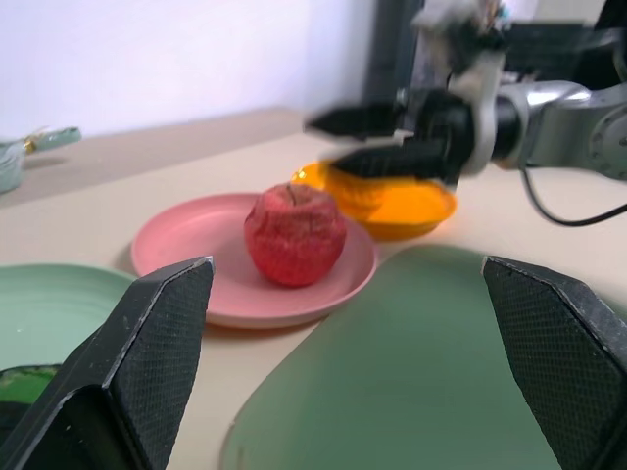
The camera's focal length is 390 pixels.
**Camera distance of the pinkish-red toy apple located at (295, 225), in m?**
0.284 metres

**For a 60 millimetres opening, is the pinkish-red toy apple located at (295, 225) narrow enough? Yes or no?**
No

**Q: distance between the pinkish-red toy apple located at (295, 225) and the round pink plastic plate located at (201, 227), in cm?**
12.9 centimetres

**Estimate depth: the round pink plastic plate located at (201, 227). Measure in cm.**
37.2 centimetres

